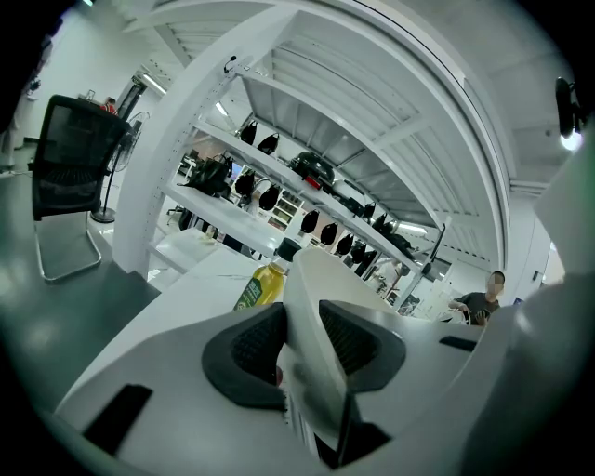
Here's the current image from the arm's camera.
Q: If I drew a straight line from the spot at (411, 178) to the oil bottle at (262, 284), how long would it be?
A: 302.6 centimetres
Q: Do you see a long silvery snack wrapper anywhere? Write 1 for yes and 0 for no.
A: 0
